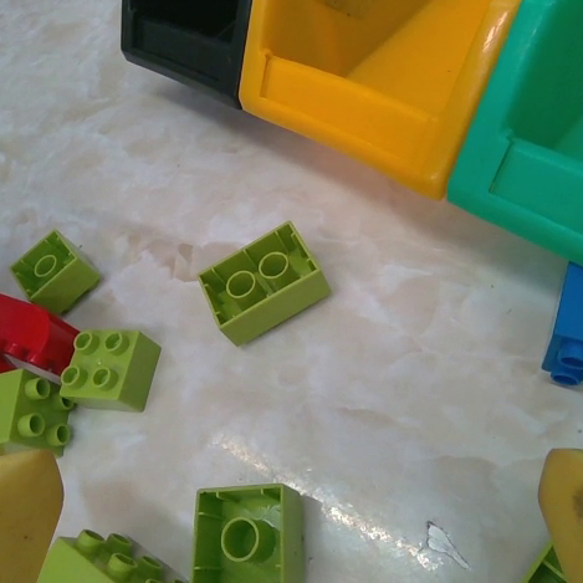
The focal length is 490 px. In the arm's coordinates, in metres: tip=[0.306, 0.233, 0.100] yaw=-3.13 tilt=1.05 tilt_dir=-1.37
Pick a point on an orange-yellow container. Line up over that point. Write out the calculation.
Orange-yellow container: pixel (377, 72)
Where the gripper would land: (380, 529)
Gap right in the picture ~ 0.023 m
Gap up in the picture ~ 0.229 m
Picture right, in the arm's axes = (cos(yaw), sin(yaw)) = (cos(-3.13), sin(-3.13)) = (-1.000, -0.012)
Picture up, in the arm's axes = (-sin(yaw), cos(yaw)) = (0.012, -1.000)
Move = gap right * picture right + gap up * picture up = 0.023 * (-1.000, -0.012) + 0.229 * (0.012, -1.000) = (-0.020, -0.229) m
New position = tip + move = (0.306, 0.233) + (-0.020, -0.229) = (0.286, 0.004) m
Length of the move = sqrt((-0.020)**2 + (-0.229)**2) = 0.230 m
Already lined up (within 0.02 m)? 0.230 >= 0.02, so no
